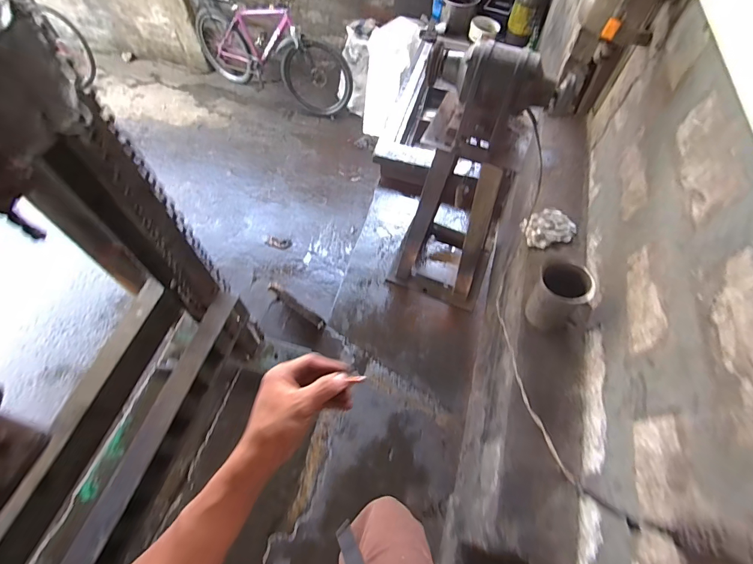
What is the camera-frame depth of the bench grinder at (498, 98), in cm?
106.2
